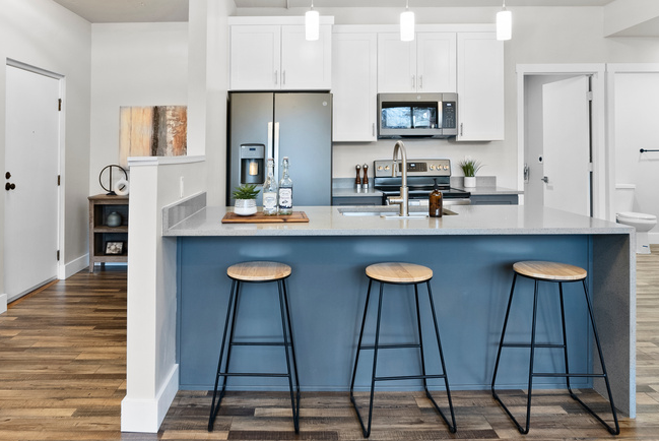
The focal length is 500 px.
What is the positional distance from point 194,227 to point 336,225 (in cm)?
68

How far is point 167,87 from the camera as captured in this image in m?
5.35

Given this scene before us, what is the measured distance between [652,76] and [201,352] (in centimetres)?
654

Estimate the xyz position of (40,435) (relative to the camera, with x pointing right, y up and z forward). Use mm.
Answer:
(-1249, -917, 2255)

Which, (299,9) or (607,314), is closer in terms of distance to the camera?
(607,314)

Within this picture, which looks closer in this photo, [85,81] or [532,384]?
[532,384]

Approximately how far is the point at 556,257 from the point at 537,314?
1.02 ft

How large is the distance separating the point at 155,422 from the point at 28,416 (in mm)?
664

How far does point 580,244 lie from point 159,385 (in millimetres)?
2193

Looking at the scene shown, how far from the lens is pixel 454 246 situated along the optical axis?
103 inches

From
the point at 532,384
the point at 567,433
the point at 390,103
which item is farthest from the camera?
the point at 390,103

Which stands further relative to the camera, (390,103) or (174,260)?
(390,103)

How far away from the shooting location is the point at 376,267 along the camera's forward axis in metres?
2.39

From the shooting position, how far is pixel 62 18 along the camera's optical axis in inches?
186

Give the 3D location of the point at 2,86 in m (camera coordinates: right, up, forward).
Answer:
(-2.59, 1.06, 3.89)

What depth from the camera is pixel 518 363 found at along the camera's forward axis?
8.83 ft

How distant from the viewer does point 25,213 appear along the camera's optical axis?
175 inches

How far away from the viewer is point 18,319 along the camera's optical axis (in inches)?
153

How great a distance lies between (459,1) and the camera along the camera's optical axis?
181 inches

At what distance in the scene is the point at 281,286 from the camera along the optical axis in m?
2.42

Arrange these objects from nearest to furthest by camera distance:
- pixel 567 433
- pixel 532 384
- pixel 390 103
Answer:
pixel 567 433 < pixel 532 384 < pixel 390 103

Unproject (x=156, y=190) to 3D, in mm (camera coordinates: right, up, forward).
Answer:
(-760, 138, 2204)

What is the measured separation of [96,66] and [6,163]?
1705 millimetres
